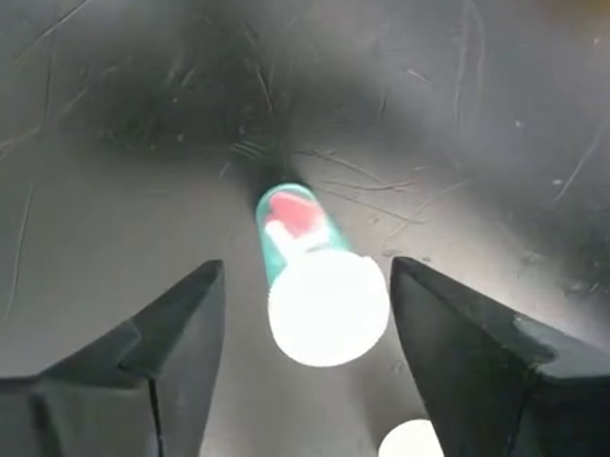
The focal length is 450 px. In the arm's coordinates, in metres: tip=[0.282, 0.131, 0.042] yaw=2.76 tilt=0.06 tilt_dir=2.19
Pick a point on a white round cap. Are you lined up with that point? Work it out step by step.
White round cap: at (327, 297)
Going straight down, the gripper lands at: (317, 282)
Error right in the picture ≈ -0.001 m
Error up in the picture ≈ 0.007 m (measured in the arm's xy plane; from this camera angle, the point appears below the landing spot)
Picture right, in the arm's axes = (cos(yaw), sin(yaw)) = (cos(2.76), sin(2.76)) = (-0.928, 0.372)
Picture up, in the arm's axes = (-sin(yaw), cos(yaw)) = (-0.372, -0.928)
Move = error right · picture right + error up · picture up = -0.001 · (-0.928, 0.372) + 0.007 · (-0.372, -0.928) = (-0.002, -0.007) m
Target = tip + move = (0.282, 0.131) + (-0.002, -0.007) = (0.280, 0.124) m
Length of the move = √((-0.002)² + (-0.007)²) = 0.007 m
Lined up (within 0.02 m)? 0.007 < 0.02, so yes
